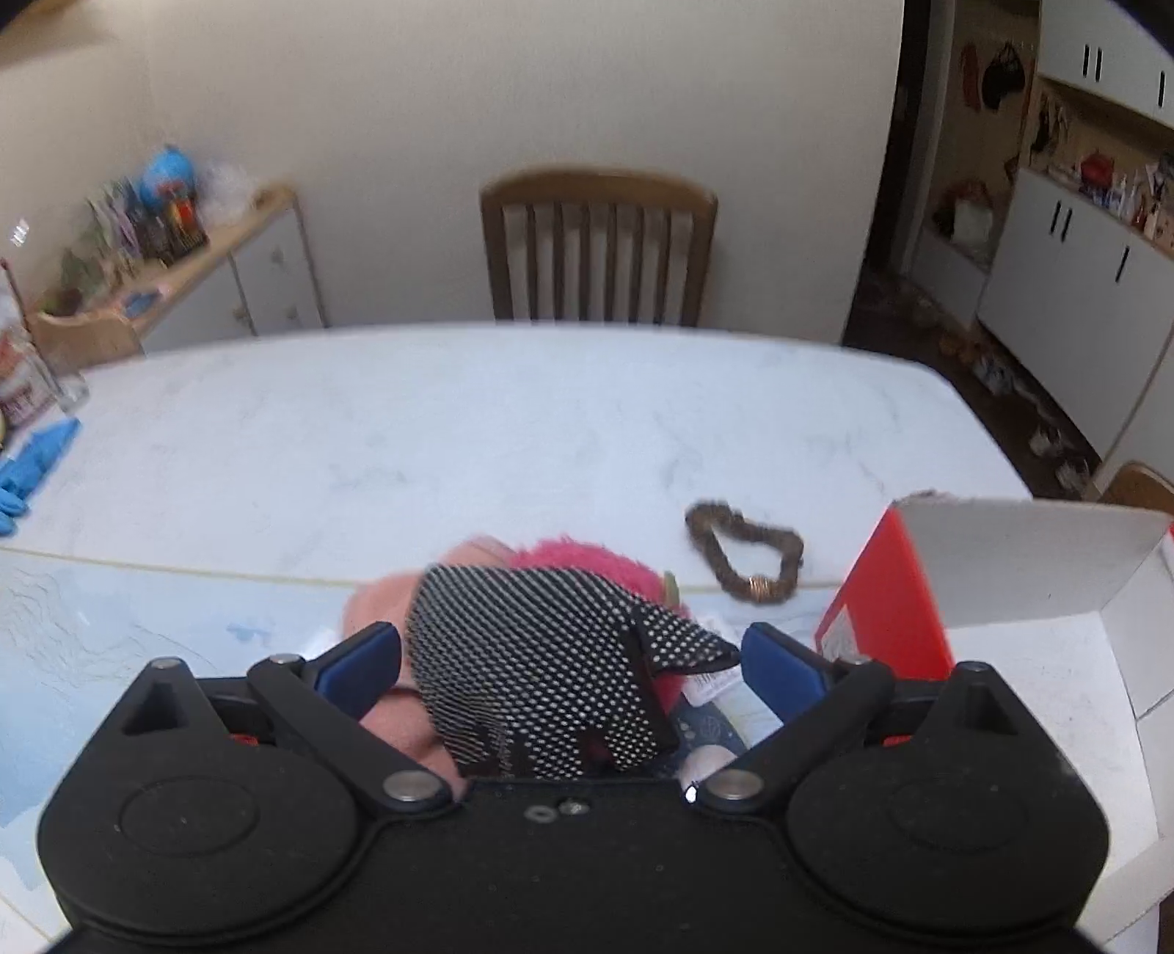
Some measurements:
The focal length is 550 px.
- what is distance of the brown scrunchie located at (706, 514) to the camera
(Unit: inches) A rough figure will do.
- Somewhere near 13in.
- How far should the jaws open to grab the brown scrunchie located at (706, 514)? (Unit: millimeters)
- Close to 71mm.
